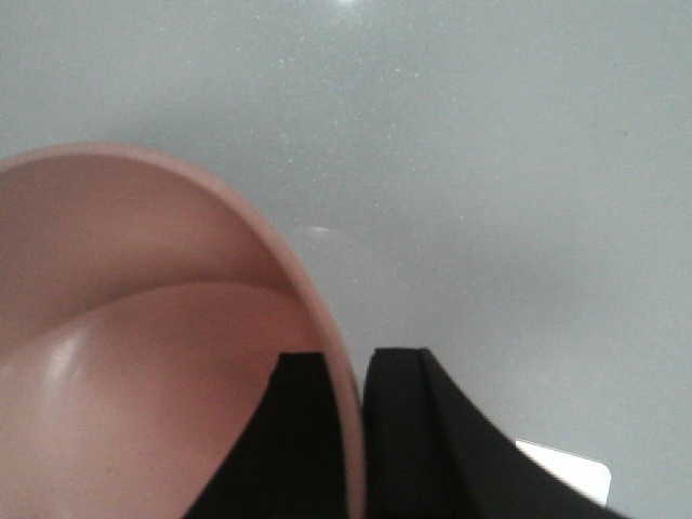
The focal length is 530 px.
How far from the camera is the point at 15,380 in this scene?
149 millimetres

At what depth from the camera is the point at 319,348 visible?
15.8 centimetres

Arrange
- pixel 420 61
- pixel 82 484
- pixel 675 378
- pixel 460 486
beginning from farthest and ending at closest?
pixel 420 61 → pixel 675 378 → pixel 82 484 → pixel 460 486

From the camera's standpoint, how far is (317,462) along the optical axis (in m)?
0.079

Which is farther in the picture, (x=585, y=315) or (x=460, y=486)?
(x=585, y=315)

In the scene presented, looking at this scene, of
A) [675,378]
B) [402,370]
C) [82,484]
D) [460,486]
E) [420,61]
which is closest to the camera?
[460,486]

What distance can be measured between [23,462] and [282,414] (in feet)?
0.323

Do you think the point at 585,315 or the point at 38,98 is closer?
the point at 585,315

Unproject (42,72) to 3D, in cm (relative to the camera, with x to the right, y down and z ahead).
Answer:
(-12.8, -7.4, 22.9)

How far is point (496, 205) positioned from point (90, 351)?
0.140 meters

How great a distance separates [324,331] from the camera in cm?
19.0

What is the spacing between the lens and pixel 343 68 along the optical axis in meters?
0.205

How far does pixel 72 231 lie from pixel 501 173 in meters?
0.139

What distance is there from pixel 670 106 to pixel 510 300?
3.36 inches

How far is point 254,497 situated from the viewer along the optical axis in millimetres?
70

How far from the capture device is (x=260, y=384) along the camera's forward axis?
0.483 feet

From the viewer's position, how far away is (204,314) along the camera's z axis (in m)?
0.153

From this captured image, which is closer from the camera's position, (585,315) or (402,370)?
(402,370)

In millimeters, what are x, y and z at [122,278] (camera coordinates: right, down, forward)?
(-62, 9, 150)

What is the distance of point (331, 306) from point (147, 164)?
0.312 ft

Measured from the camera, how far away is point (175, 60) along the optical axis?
0.217m

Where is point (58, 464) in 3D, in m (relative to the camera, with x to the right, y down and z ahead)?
(-0.078, 0.060, 0.147)

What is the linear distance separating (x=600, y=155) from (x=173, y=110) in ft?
0.530
